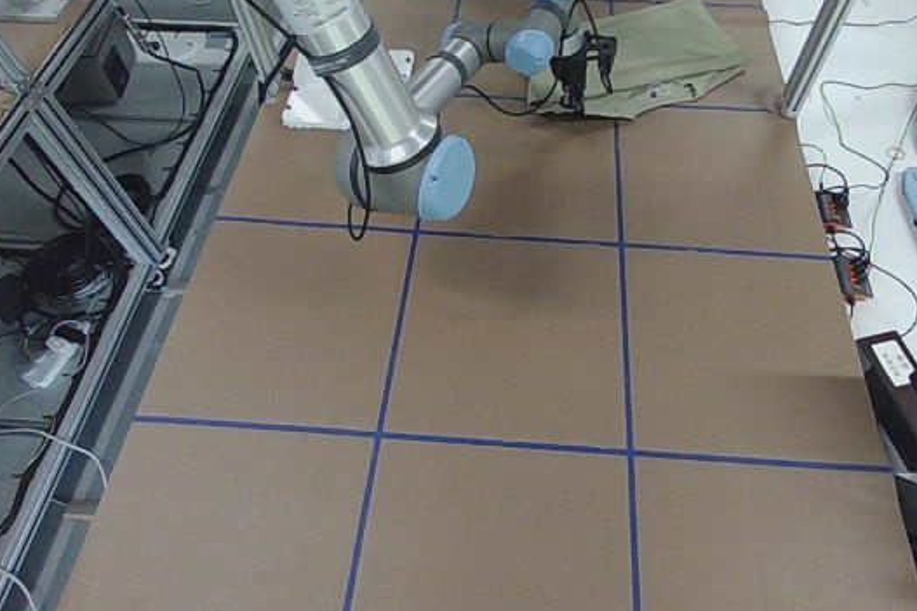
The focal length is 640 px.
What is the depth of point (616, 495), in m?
0.97
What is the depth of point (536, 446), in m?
1.01
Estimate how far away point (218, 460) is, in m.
1.00
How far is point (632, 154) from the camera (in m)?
1.39
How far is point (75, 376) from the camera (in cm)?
186.1
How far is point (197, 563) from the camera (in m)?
0.92
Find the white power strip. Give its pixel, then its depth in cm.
(47, 366), 185.6 cm
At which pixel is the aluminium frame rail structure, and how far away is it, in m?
(77, 185), 1.755 m
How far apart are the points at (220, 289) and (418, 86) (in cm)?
52.5
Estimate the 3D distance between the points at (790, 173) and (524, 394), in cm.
75.1
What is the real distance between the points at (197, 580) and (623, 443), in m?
0.65
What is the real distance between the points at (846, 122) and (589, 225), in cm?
79.6
